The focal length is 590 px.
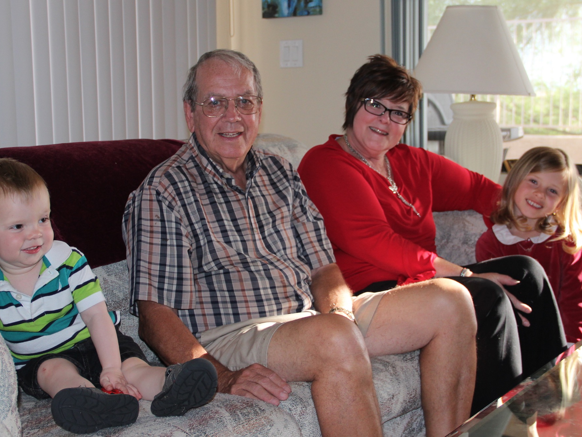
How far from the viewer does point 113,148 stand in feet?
5.20

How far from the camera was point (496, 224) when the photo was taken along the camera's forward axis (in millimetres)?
2041

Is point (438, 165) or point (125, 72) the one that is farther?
point (125, 72)

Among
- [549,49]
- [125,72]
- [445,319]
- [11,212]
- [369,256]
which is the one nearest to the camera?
[11,212]

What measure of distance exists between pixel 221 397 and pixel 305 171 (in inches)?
34.4

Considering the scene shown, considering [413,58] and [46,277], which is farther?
[413,58]

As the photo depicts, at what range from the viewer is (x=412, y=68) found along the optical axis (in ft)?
9.43

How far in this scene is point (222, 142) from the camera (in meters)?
1.49

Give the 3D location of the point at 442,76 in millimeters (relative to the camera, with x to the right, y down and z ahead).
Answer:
(592, -555, 2320)

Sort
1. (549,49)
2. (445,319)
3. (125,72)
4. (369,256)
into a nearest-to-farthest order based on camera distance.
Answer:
(445,319) → (369,256) → (125,72) → (549,49)

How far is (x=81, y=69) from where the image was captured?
2307 millimetres

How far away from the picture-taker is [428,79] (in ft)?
7.70

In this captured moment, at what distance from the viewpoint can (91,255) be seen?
4.61 ft

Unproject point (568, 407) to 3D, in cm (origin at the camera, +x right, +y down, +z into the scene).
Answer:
(59, 40, 127)

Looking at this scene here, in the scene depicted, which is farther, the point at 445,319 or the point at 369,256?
the point at 369,256

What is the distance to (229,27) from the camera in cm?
311

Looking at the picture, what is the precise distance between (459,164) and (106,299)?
1631 mm

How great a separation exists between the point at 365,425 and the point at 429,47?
1.73 m

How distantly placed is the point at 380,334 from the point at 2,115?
1503 mm

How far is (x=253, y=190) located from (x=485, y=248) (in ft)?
3.00

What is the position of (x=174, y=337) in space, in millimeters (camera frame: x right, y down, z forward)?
(-246, 251, 1235)

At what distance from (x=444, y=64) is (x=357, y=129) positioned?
698 millimetres

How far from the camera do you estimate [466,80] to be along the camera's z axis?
2.29m
